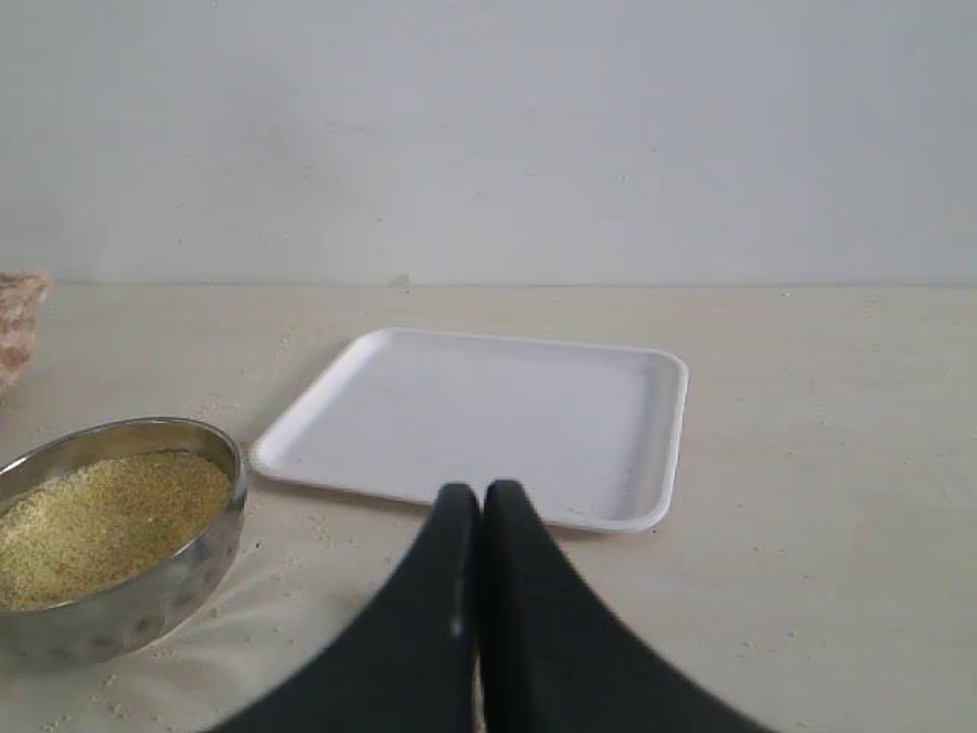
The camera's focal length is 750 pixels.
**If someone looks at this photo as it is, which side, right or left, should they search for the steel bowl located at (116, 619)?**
Left.

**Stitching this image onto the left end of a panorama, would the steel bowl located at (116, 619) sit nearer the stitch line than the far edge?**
No.

